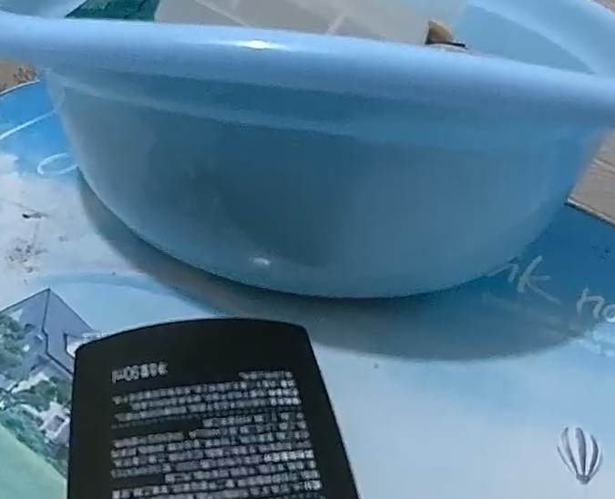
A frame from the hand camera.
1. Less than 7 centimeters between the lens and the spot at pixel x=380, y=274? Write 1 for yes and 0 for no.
0
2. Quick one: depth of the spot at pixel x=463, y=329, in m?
0.178 meters
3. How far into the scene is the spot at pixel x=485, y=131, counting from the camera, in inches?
4.5 inches
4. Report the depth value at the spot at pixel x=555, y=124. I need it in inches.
3.9 inches
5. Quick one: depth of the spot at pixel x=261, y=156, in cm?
12.6 centimeters
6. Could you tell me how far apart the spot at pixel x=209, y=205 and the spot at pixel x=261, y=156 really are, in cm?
2.6 centimeters
